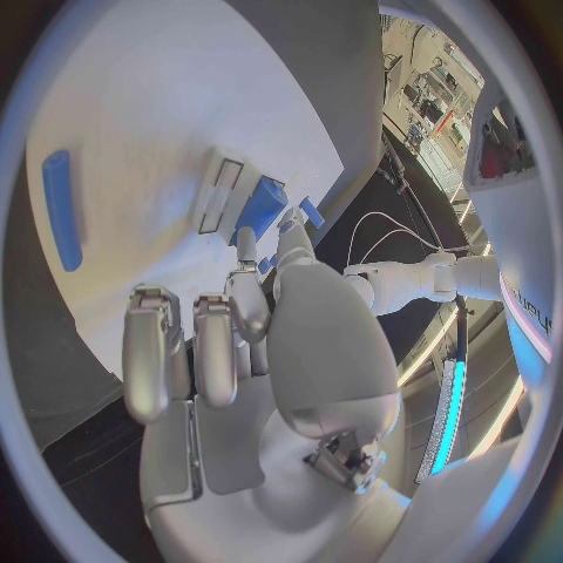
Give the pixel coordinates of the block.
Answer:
[263, 208]

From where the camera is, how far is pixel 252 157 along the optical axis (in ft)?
0.373

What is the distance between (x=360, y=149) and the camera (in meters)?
0.259

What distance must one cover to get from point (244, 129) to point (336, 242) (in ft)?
2.326

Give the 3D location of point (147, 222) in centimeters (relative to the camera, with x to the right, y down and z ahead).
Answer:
(-8.6, -3.1, 8.2)

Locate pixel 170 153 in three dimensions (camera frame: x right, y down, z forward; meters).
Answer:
(-0.059, -0.057, 0.066)

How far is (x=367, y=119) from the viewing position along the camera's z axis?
7.33 inches

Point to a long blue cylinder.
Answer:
[61,211]

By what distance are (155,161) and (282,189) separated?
0.345ft

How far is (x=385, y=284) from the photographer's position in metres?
0.324

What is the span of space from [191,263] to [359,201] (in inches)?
28.46

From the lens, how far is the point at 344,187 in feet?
1.183

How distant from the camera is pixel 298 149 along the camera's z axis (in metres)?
0.143

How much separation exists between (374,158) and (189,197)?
0.539 m

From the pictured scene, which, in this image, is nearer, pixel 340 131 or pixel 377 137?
pixel 340 131

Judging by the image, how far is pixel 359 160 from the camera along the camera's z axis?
0.974 ft

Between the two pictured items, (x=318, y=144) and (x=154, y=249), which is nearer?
(x=154, y=249)

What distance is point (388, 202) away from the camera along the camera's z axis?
1.830ft

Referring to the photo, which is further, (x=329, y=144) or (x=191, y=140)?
(x=329, y=144)

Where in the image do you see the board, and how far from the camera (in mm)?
[223,196], 108 mm
